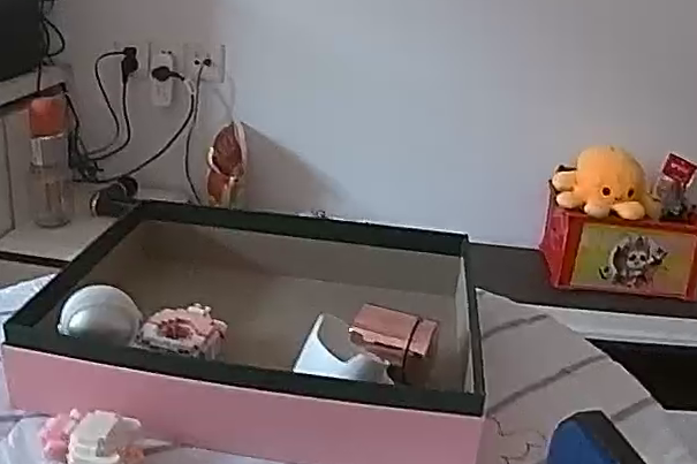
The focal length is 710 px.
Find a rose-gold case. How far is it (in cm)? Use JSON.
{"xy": [394, 326], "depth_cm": 43.3}
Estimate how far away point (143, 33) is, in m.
1.516
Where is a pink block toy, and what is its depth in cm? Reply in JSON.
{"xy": [179, 332], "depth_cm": 46.5}
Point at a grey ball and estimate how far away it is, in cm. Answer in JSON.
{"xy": [98, 317], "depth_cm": 40.7}
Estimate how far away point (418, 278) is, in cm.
56.5
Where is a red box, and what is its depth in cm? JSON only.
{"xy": [624, 244], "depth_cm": 121.6}
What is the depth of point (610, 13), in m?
1.279
